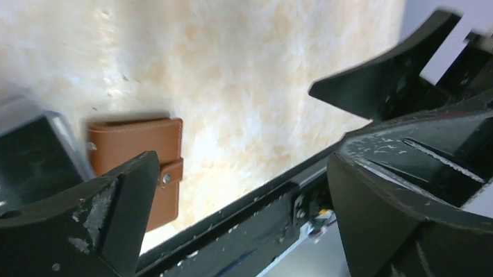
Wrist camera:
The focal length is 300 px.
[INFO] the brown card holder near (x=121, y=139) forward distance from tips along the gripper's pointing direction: 5.8 cm
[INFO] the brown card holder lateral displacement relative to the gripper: 9.3 cm to the left
